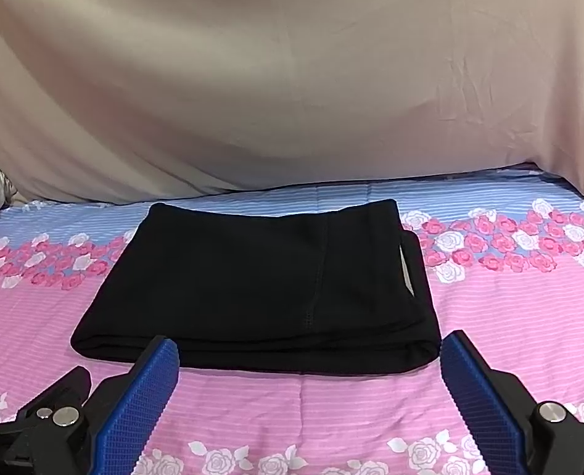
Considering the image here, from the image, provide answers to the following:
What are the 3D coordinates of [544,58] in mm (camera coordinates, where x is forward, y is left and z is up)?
(333, -289, 206)

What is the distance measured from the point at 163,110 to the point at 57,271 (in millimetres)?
263

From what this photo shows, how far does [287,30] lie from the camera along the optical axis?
337mm

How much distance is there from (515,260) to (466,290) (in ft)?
0.28

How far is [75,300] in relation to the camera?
396 mm

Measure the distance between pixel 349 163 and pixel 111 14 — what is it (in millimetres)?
335

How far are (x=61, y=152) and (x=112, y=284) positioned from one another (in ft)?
0.96

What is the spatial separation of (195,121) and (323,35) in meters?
0.18

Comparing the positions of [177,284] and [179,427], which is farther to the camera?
[177,284]

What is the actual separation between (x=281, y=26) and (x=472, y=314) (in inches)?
13.07

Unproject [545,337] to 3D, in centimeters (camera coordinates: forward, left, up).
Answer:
(28.1, -22.7, -9.1)

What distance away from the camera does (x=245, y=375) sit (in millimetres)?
299

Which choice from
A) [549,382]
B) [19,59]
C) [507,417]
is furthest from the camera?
[19,59]

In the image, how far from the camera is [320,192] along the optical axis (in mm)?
521

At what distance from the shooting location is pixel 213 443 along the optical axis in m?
0.25

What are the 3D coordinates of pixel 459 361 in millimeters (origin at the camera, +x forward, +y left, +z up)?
(99, -48, -36)

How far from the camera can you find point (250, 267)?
0.34 metres

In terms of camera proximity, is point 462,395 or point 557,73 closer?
point 462,395

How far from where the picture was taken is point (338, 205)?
0.50 meters

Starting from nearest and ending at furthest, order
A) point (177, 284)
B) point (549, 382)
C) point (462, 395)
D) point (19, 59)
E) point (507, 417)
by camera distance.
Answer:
point (507, 417) → point (462, 395) → point (549, 382) → point (177, 284) → point (19, 59)

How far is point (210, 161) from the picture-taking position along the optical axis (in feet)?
1.58

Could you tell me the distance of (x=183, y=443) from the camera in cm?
24.6
